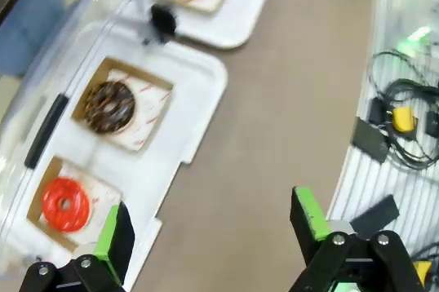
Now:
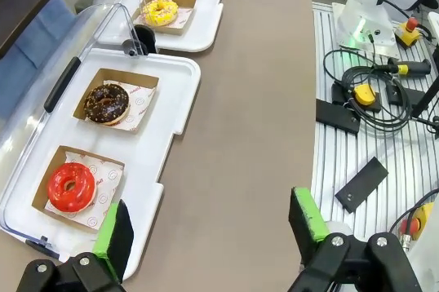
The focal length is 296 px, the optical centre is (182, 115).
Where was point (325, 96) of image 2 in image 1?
[362, 112]
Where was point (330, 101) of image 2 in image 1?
[365, 119]
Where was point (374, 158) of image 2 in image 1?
[391, 195]
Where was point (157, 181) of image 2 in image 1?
[156, 215]
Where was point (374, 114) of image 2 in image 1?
[406, 144]
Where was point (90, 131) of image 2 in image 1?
[88, 140]
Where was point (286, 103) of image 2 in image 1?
[318, 139]
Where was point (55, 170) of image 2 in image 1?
[49, 181]
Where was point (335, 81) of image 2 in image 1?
[377, 93]
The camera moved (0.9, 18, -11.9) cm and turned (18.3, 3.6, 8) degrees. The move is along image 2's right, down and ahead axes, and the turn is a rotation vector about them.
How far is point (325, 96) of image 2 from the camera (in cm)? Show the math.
Same point in image 1: (362, 112)
Lens distortion: too large to triangulate
Estimated depth ≈ 73.0 cm
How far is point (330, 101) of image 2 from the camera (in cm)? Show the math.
Same point in image 1: (365, 119)
Lens distortion: too large to triangulate
Estimated depth ≈ 72.2 cm
